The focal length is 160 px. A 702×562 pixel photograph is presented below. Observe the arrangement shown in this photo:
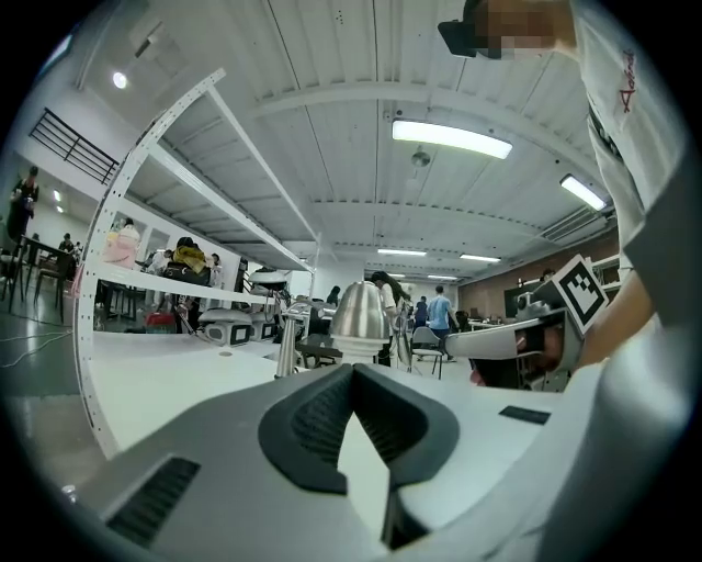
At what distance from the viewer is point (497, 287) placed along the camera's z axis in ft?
13.483

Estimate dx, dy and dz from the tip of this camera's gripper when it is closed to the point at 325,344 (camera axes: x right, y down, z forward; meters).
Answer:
(-0.232, 0.571, 1.388)

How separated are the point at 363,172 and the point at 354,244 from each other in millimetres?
2496

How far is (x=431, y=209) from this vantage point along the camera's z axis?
258.4cm

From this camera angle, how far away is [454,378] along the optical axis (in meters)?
2.154

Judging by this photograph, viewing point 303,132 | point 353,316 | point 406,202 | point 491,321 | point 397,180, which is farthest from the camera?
point 491,321

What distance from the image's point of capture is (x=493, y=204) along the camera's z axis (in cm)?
211.5

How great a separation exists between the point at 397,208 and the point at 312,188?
146.8cm

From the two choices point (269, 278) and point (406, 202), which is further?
point (406, 202)

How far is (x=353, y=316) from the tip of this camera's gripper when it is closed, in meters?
0.033

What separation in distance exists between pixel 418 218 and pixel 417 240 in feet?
4.078

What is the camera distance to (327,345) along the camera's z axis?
4.788 feet

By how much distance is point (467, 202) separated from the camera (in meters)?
2.247

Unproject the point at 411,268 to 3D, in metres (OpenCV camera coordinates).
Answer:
(1.885, -0.300, 4.761)

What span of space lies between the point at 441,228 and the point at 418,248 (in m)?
1.190

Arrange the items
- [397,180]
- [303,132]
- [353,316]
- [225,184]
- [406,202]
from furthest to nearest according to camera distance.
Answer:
[406,202]
[397,180]
[303,132]
[225,184]
[353,316]

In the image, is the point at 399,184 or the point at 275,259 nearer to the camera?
the point at 275,259

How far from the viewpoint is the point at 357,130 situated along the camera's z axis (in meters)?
1.403

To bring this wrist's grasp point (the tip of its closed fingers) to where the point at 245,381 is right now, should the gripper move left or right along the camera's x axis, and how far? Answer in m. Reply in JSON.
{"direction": "left", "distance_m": 0.322}

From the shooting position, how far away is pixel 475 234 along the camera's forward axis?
311.3 cm

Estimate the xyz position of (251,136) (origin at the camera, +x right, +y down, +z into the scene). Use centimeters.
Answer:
(-98.8, -144.5, 122.8)

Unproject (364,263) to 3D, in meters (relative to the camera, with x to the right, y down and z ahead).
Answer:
(0.472, -0.431, 4.893)

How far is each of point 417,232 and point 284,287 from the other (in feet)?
10.379

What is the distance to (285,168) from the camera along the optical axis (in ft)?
6.199

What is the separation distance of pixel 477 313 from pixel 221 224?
6332mm

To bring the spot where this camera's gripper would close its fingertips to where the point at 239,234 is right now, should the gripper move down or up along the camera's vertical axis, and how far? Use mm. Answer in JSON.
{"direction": "up", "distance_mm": 358}

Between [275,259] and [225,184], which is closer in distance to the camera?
[225,184]
